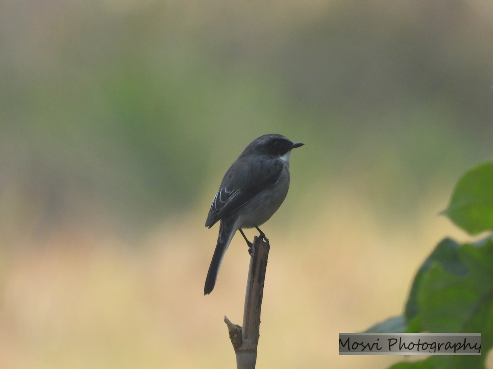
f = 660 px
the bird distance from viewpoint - 47.4 centimeters
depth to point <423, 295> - 22.6 centimeters
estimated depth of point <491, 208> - 23.0 centimeters
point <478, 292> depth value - 22.9 centimeters
